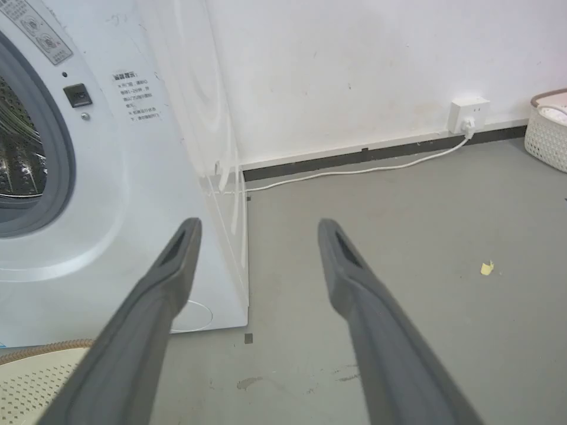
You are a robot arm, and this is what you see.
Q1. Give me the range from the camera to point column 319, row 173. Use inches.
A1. Around 37.6 inches.

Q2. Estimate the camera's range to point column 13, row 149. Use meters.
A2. Around 0.479 meters.

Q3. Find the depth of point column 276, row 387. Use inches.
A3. Around 19.6 inches.

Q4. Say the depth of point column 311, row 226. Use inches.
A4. Around 30.9 inches.

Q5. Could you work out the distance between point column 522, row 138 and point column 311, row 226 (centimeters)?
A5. Around 76.6 centimeters.

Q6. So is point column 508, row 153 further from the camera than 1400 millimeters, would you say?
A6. No.

